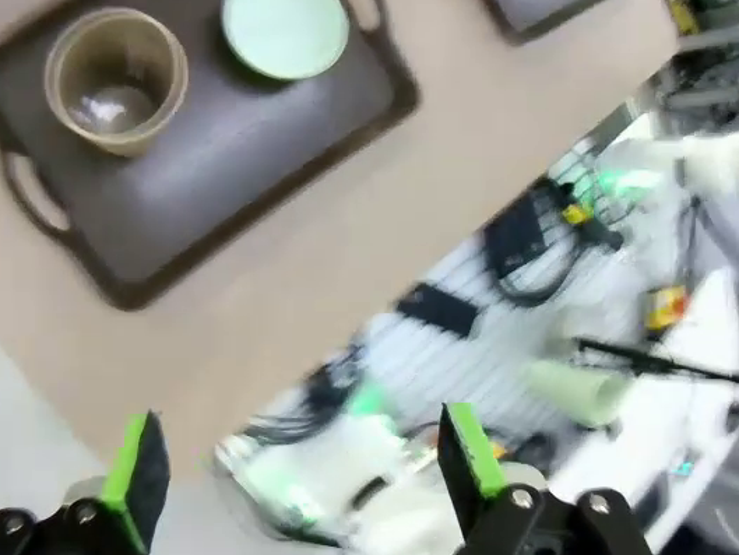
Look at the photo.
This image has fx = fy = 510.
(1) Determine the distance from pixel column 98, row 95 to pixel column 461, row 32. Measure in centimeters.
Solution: Pixel column 98, row 95 and pixel column 461, row 32 are 42.6cm apart.
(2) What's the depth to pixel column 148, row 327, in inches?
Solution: The camera sees pixel column 148, row 327 at a depth of 17.7in.
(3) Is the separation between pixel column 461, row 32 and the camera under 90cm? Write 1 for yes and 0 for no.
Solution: 1
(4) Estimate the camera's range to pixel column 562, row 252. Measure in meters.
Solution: Along the camera's viewing axis, pixel column 562, row 252 is 0.876m out.
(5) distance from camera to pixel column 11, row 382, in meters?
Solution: From the lens, pixel column 11, row 382 is about 0.471m away.
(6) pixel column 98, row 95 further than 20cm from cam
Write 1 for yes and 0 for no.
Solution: 1
